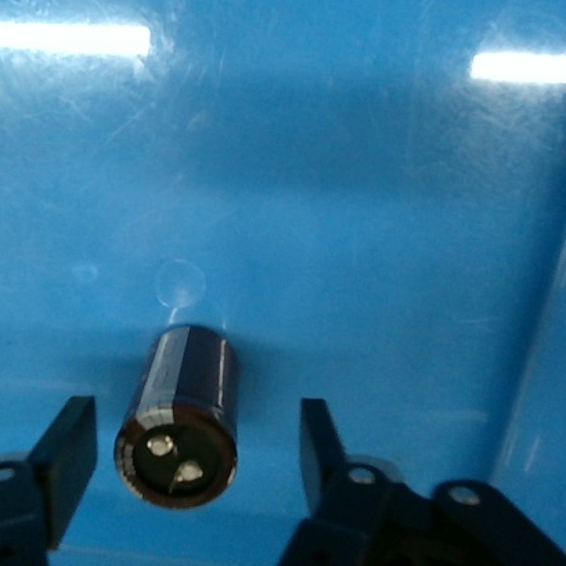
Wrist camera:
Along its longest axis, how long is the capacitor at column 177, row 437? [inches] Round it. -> About 2 inches
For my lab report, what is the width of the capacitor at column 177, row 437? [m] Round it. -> About 0.03 meters
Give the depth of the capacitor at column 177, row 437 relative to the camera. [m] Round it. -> About 0.13 meters
